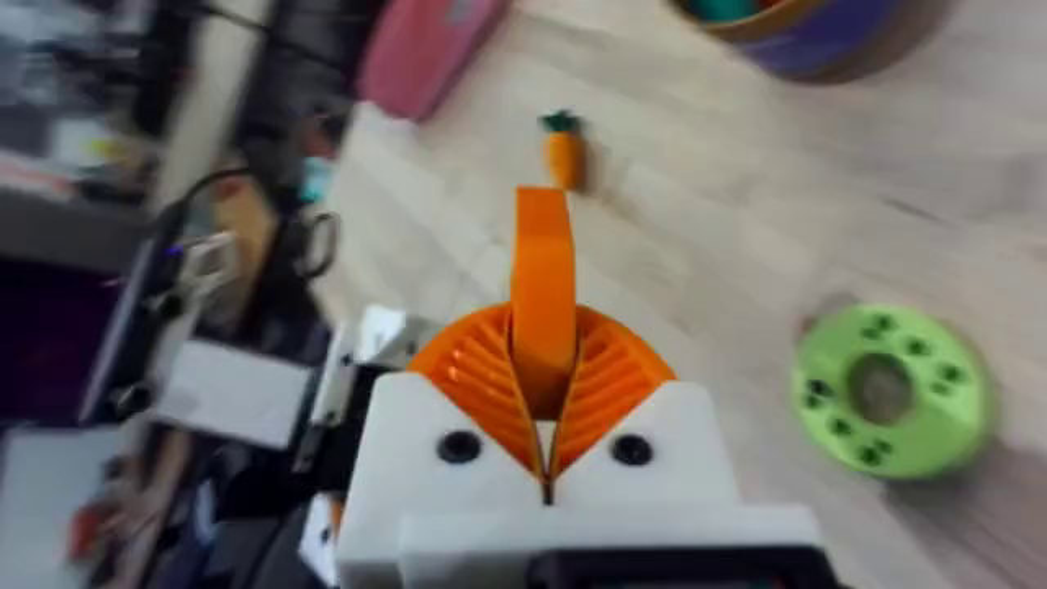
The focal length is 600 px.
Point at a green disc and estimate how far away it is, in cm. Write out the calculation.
Position in the image: (877, 342)
Edge pixels: (892, 306), (892, 478)
Span in the image = 478 - 306 = 172 px
True span ≈ 8.6 cm
Depth = focal length · true span / span in the image = 600 · 8.6 / 172 = 30.0 cm
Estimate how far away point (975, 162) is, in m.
0.32
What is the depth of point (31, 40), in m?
3.47
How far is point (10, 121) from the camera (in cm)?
354.3
